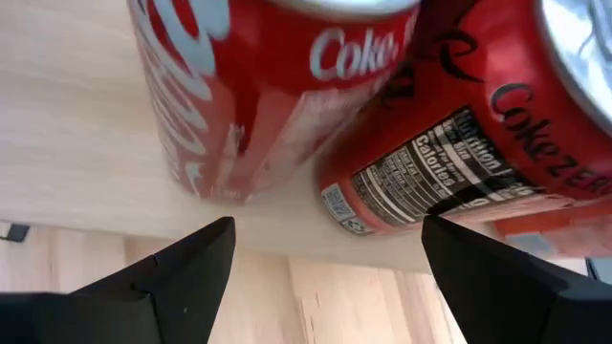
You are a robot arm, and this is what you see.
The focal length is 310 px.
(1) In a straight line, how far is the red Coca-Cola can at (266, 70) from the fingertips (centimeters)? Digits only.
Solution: 6.7
